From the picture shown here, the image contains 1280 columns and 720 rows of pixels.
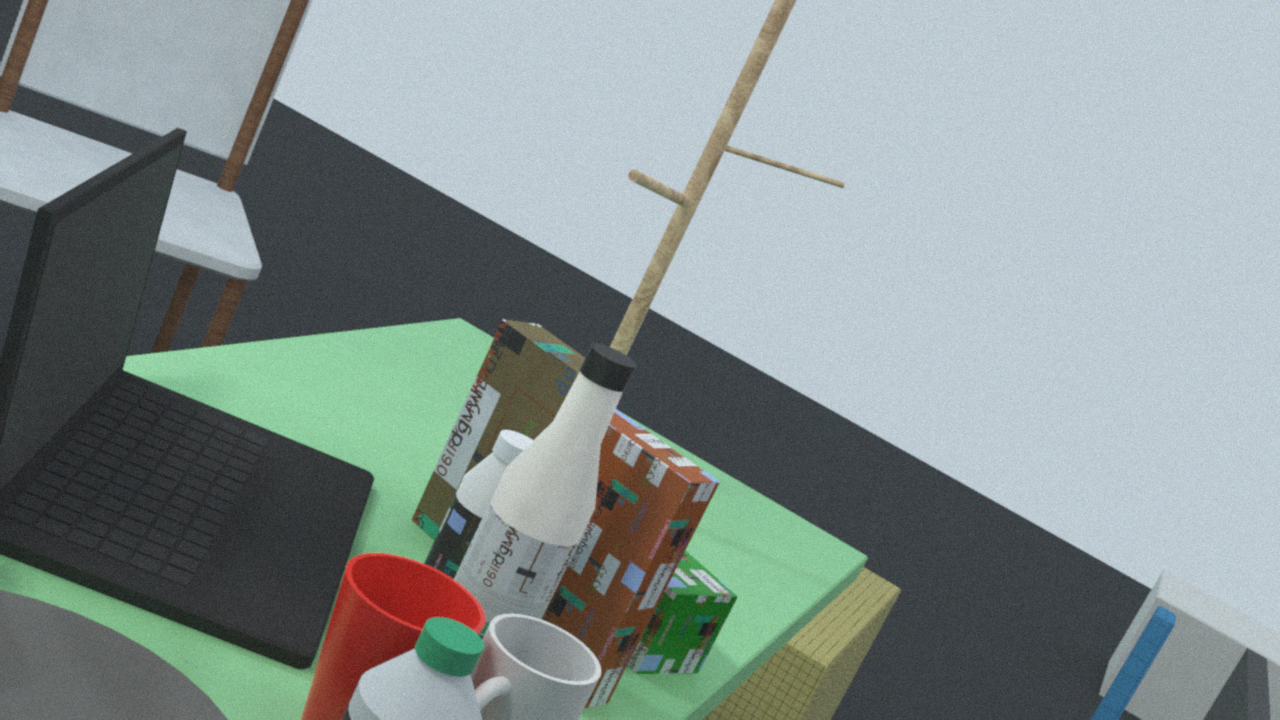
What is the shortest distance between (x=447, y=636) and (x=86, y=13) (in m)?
2.102

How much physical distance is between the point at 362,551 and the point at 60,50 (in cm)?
176.2

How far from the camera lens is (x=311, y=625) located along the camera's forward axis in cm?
94.8

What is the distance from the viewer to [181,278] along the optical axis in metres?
2.767

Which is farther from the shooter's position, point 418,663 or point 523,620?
point 523,620

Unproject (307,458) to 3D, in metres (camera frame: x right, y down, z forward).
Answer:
(-0.248, 0.074, 1.178)

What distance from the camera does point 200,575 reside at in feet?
3.097

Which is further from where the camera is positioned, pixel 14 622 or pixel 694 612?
pixel 694 612

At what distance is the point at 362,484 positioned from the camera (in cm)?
117.9

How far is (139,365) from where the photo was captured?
1.232 metres

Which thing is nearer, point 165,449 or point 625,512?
point 625,512

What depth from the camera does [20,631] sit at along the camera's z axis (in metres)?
0.805

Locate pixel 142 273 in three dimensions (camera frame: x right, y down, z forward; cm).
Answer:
(-35.7, -6.2, 113.3)

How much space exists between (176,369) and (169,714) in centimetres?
51.1

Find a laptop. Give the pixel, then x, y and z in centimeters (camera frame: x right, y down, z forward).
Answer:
[152,451], at (-33.0, 6.2, 106.9)

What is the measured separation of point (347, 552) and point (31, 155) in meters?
1.601

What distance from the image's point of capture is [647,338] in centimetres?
519.7

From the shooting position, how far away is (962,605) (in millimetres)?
4026
